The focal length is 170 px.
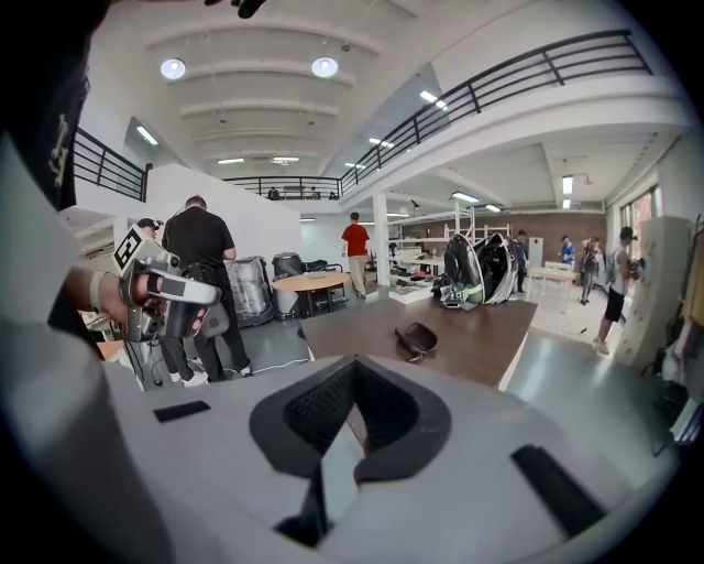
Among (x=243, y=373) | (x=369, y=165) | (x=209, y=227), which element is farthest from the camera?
(x=369, y=165)

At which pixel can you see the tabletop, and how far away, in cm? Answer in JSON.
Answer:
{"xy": [374, 327], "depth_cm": 75.2}

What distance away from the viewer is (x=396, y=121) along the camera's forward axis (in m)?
2.935

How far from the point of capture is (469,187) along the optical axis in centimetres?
345.4

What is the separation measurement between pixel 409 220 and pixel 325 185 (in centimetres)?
371.8

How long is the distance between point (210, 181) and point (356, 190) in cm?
377.9

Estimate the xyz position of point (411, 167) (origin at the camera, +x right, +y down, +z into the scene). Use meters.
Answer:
(1.107, -2.044, 2.776)

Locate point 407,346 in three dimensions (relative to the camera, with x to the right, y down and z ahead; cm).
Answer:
(19.0, 25.6, 55.0)

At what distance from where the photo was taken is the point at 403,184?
3.391m

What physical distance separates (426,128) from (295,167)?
460.9 centimetres

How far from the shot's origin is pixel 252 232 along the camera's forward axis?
329.2cm

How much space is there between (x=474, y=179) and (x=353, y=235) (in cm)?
330.1

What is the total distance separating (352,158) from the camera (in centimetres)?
467.8

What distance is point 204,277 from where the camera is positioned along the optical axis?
0.973 m

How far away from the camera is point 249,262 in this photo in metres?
2.357

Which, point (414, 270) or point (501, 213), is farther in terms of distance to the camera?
point (501, 213)

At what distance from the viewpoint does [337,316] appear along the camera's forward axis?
35.42 inches

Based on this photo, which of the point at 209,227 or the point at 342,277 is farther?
the point at 342,277
